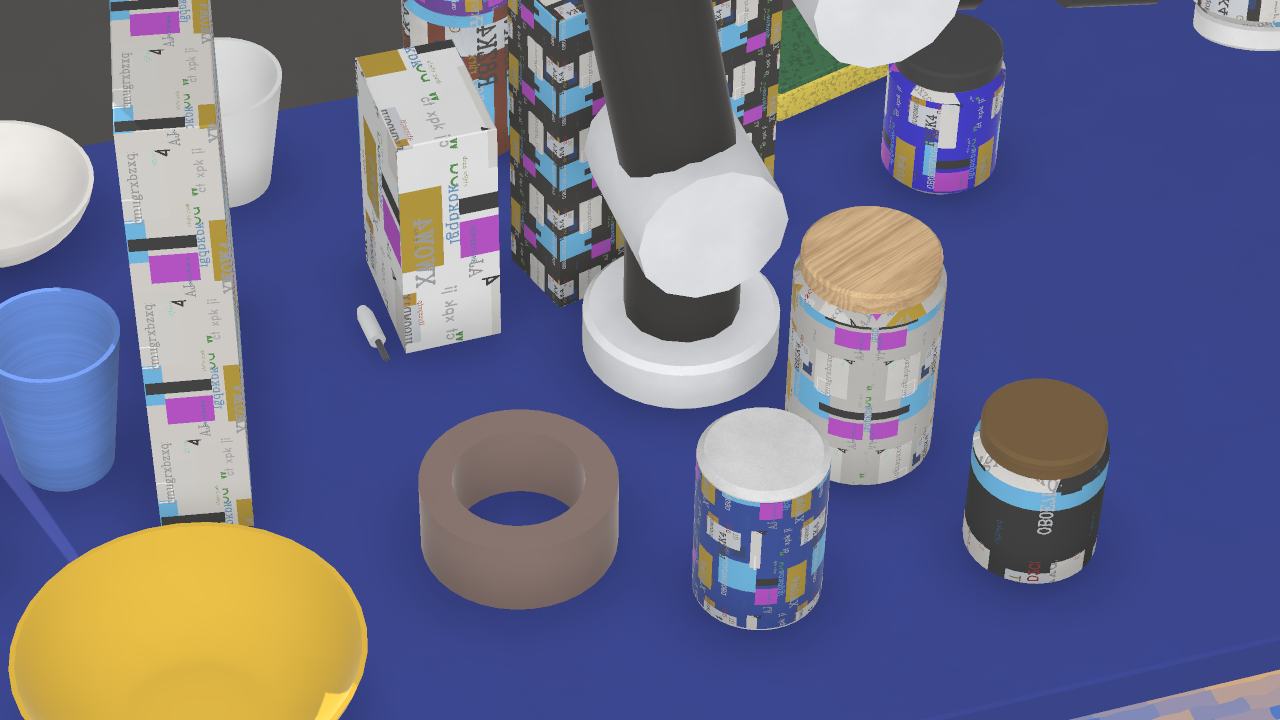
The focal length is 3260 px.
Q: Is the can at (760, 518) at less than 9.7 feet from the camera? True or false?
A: true
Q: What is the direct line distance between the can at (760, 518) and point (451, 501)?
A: Around 0.6 feet.
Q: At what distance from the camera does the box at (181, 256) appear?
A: I'd estimate 5.7 feet.
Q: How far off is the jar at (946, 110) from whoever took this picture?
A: The camera is 6.8 feet from the jar at (946, 110).
